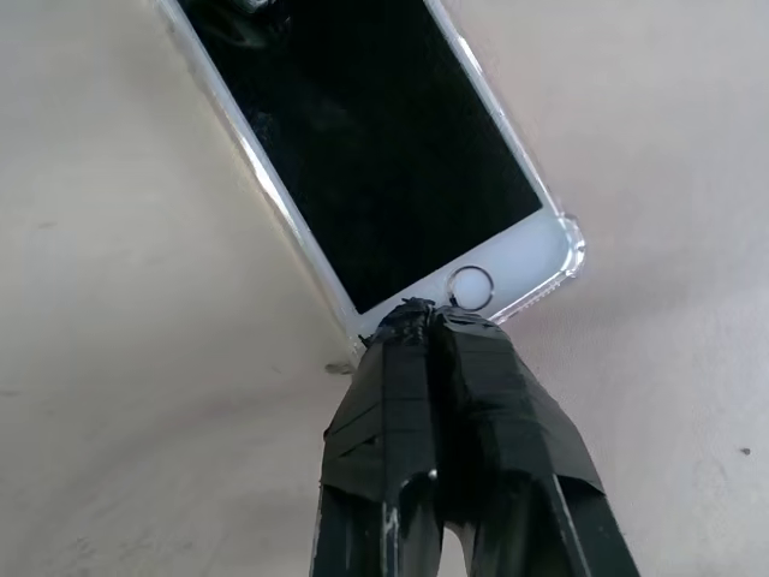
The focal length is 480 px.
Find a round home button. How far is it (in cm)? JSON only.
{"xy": [470, 285], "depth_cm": 10.6}
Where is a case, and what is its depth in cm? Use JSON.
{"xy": [574, 247], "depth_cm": 11.1}
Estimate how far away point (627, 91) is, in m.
0.120
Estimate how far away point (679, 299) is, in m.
0.117
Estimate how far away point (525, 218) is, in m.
0.109
